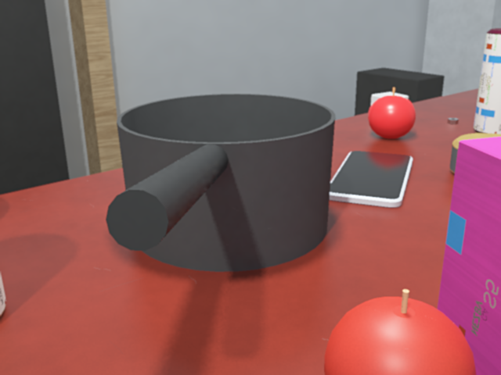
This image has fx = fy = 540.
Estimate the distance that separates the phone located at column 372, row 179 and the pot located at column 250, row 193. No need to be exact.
0.2 metres
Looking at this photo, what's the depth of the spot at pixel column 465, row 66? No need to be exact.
2.7 metres
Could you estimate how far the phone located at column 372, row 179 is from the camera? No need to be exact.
0.5 metres
